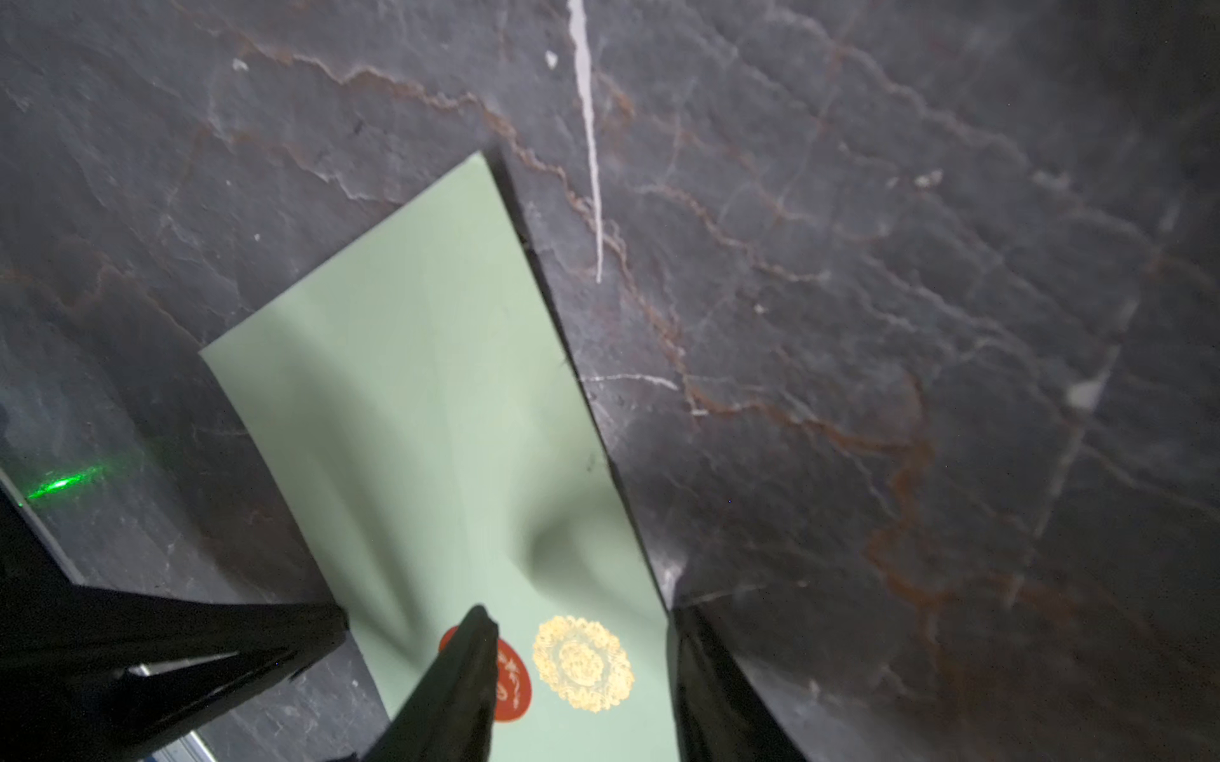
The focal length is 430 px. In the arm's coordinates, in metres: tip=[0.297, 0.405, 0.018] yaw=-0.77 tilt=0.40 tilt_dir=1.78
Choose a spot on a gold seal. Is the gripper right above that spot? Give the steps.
Gold seal: at (582, 662)
Going straight down, the gripper lands at: (598, 609)
Offset right in the image ≈ -0.004 m
Offset up in the image ≈ -0.016 m
Image right, in the arm's axes = (cos(yaw), sin(yaw)) = (cos(-0.77), sin(-0.77)) = (0.718, -0.696)
Image up, in the arm's axes = (-sin(yaw), cos(yaw)) = (0.696, 0.718)
Move = offset right * image right + offset up * image up = -0.004 * (0.718, -0.696) + (-0.016) * (0.696, 0.718) = (-0.014, -0.009) m
Goal = tip + move = (0.297, 0.405) + (-0.014, -0.009) = (0.283, 0.396) m
Distance to move = sqrt((-0.014)^2 + (-0.009)^2) = 0.017 m
Lined up (within 0.02 m)? 0.017 < 0.02, so yes
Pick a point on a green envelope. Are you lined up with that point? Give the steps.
Green envelope: at (400, 385)
Going straight down, the gripper lands at: (598, 609)
Offset right in the image ≈ -0.052 m
Offset up in the image ≈ 0.046 m
Image right, in the arm's axes = (cos(yaw), sin(yaw)) = (cos(-0.77), sin(-0.77)) = (0.718, -0.696)
Image up, in the arm's axes = (-sin(yaw), cos(yaw)) = (0.696, 0.718)
Move = offset right * image right + offset up * image up = -0.052 * (0.718, -0.696) + 0.046 * (0.696, 0.718) = (-0.005, 0.069) m
Goal = tip + move = (0.297, 0.405) + (-0.005, 0.069) = (0.292, 0.474) m
Distance to move = sqrt((-0.005)^2 + 0.069^2) = 0.069 m
Lined up (within 0.02 m)? 0.069 >= 0.02, so no
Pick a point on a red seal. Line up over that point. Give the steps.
Red seal: at (515, 691)
Going straight down, the gripper lands at: (598, 609)
Offset right in the image ≈ -0.024 m
Offset up in the image ≈ -0.033 m
Image right, in the arm's axes = (cos(yaw), sin(yaw)) = (cos(-0.77), sin(-0.77)) = (0.718, -0.696)
Image up, in the arm's axes = (-sin(yaw), cos(yaw)) = (0.696, 0.718)
Move = offset right * image right + offset up * image up = -0.024 * (0.718, -0.696) + (-0.033) * (0.696, 0.718) = (-0.040, -0.007) m
Goal = tip + move = (0.297, 0.405) + (-0.040, -0.007) = (0.257, 0.398) m
Distance to move = sqrt((-0.040)^2 + (-0.007)^2) = 0.041 m
Lined up to begin with (within 0.02 m)? 0.041 >= 0.02, so no
